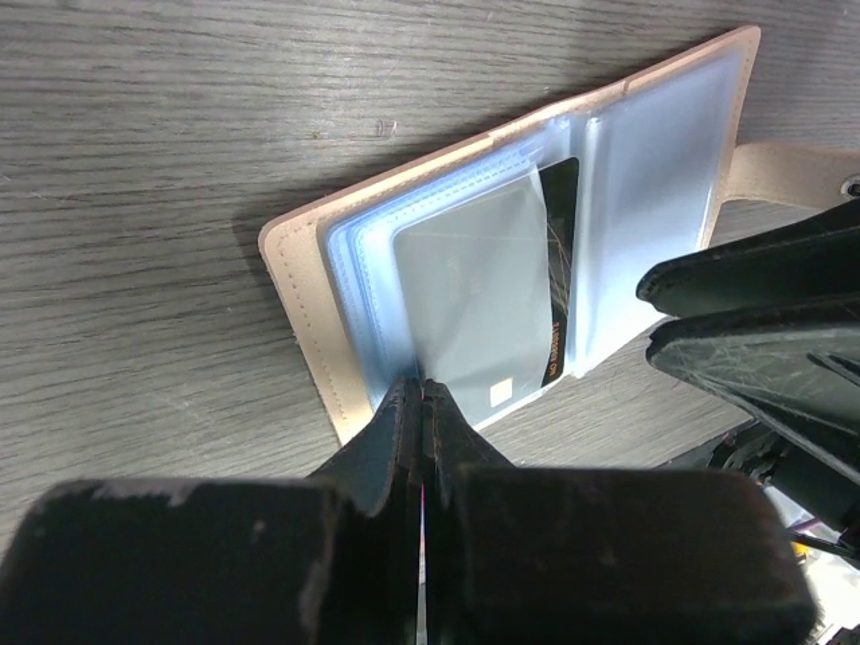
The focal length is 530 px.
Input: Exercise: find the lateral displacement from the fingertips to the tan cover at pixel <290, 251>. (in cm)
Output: left: 2.6 centimeters
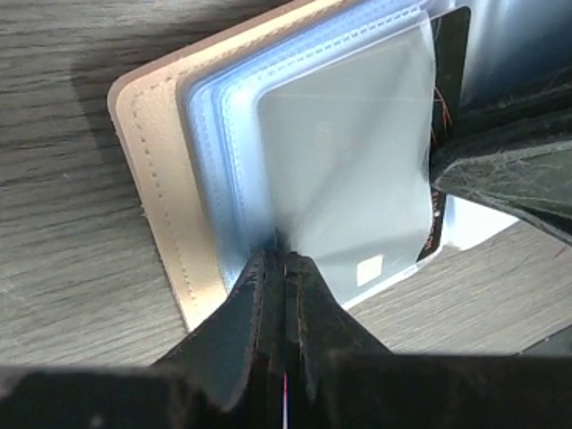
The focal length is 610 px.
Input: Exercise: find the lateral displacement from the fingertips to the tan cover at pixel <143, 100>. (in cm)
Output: left: 2.4 centimeters
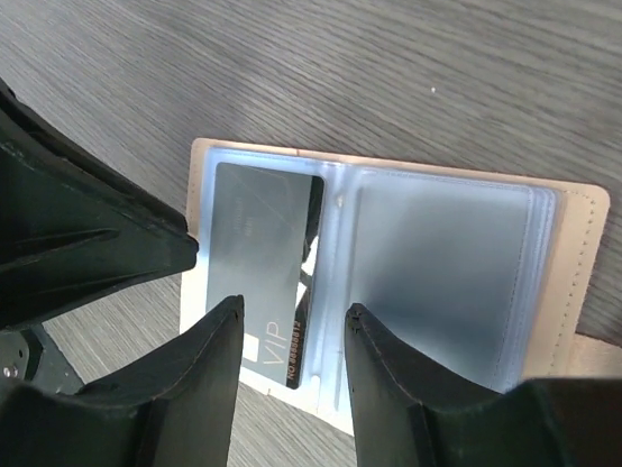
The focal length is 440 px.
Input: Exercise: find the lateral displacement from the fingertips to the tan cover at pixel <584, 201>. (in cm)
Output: right: 8.0 centimeters
